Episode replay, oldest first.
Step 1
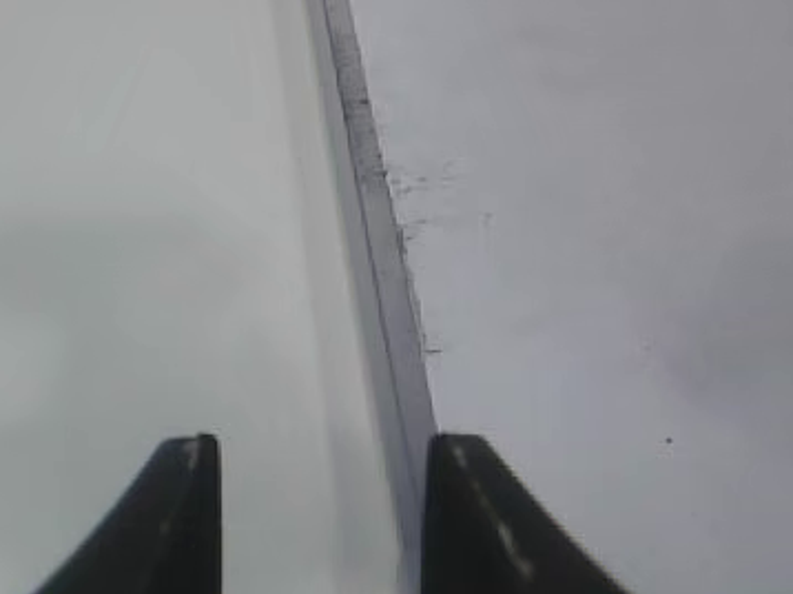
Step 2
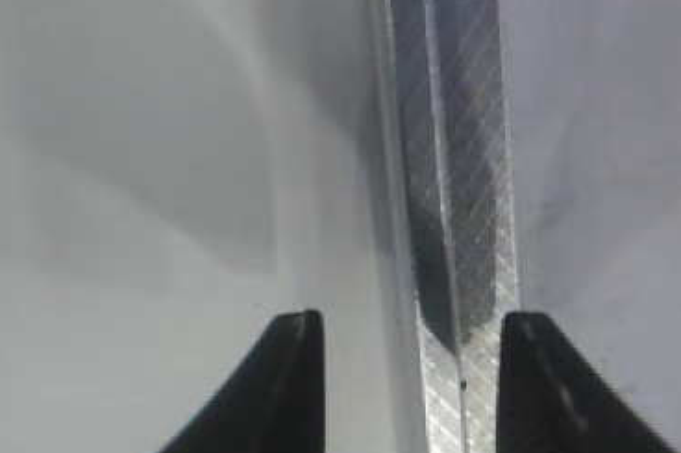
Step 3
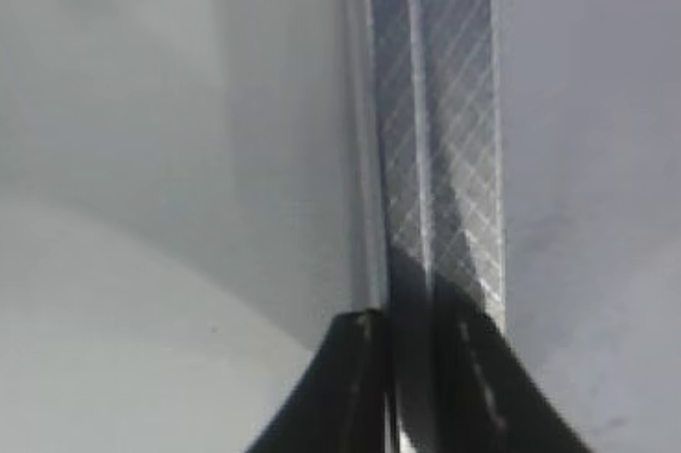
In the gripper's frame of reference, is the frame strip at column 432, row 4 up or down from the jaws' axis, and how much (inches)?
2.0 up
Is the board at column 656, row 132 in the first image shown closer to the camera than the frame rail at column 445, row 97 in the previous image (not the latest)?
nope
